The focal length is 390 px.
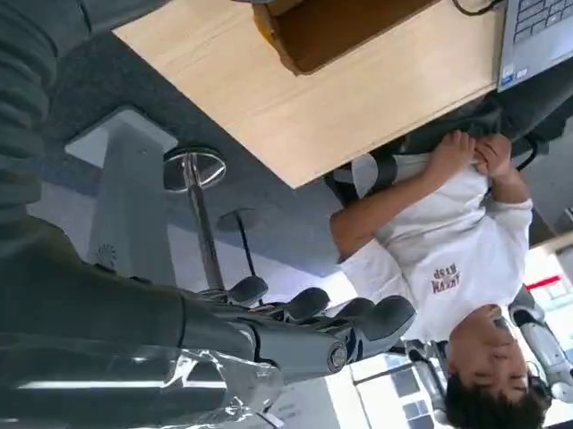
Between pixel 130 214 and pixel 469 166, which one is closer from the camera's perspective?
pixel 469 166

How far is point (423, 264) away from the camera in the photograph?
957 millimetres

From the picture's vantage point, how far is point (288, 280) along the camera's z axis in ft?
13.811

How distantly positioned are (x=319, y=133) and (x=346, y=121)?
0.146 ft

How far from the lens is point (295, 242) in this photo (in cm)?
324.1

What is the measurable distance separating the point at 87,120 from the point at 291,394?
478.4cm

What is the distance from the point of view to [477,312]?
38.72 inches

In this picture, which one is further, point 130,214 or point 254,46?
point 130,214

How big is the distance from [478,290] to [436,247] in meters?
0.173

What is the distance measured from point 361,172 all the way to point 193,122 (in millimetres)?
867

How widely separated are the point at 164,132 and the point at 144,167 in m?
0.173

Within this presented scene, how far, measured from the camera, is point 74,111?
137.6cm

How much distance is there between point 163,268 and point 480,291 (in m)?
0.981

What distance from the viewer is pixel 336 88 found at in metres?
0.502

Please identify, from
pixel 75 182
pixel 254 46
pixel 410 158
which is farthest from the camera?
pixel 75 182

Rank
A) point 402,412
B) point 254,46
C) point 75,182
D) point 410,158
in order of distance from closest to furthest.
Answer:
point 254,46 < point 410,158 < point 75,182 < point 402,412

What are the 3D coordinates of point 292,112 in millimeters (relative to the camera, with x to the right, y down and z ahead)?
(8, -137, 519)

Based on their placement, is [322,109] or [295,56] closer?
[295,56]

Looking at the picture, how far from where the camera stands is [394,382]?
18.100ft

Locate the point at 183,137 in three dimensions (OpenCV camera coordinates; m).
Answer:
(-0.436, -0.331, 1.667)

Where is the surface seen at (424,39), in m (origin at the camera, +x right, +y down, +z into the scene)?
(0.170, -0.216, 0.470)

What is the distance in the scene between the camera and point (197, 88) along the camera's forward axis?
0.437 metres

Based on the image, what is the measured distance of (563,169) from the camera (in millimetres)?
2642
